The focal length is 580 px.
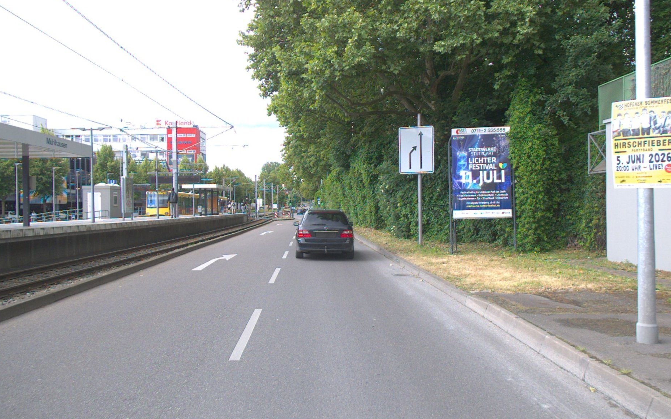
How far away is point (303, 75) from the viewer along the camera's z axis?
66.1 feet

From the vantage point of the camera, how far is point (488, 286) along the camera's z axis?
33.0ft

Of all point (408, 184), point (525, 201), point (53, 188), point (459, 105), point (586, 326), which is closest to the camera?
point (586, 326)

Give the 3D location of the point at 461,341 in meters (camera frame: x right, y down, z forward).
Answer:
(1.46, 1.47, 6.76)

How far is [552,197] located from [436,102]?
7007mm

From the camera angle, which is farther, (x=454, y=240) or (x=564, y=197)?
(x=454, y=240)

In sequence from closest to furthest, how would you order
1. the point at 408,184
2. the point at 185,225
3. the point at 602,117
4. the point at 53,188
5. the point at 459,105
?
the point at 602,117
the point at 459,105
the point at 408,184
the point at 185,225
the point at 53,188

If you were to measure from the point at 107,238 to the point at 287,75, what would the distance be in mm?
9971

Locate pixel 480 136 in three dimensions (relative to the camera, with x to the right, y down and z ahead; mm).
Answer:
(4423, -2113, 17733)

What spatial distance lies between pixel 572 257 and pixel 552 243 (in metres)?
1.63

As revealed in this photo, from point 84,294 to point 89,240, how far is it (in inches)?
507

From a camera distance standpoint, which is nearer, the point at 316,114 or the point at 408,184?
the point at 408,184

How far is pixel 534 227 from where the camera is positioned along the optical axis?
17457 millimetres

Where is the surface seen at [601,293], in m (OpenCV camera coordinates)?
(4.21, 1.26, 9.15)

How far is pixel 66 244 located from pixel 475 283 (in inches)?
596

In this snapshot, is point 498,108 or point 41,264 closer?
point 41,264

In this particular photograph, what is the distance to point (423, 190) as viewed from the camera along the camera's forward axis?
23.5m

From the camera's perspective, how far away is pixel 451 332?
721cm

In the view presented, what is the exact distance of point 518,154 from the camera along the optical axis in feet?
57.1

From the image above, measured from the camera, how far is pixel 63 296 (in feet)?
31.4

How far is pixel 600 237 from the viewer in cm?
1665

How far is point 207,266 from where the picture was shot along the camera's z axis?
49.7 feet

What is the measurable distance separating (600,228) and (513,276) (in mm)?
6740
